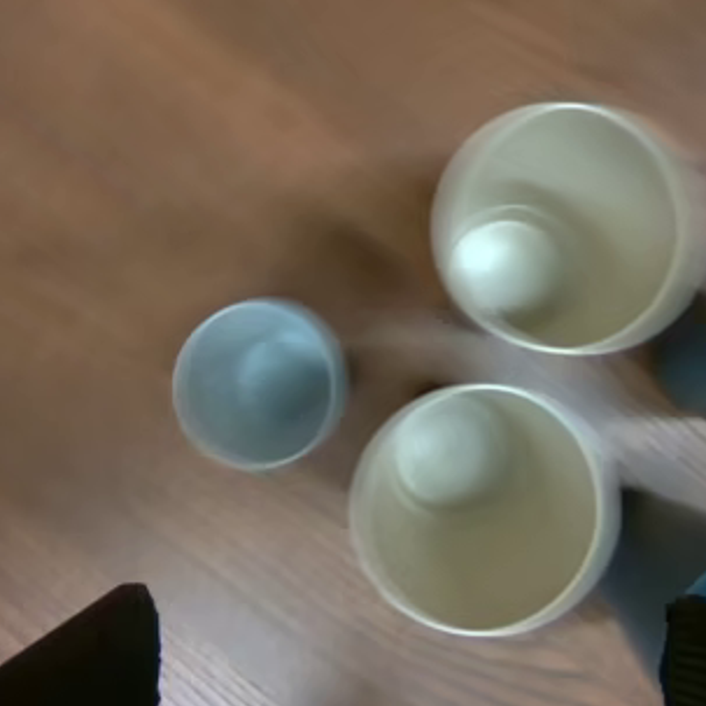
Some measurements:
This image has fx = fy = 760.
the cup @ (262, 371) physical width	9.9 cm
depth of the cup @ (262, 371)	43.6 cm
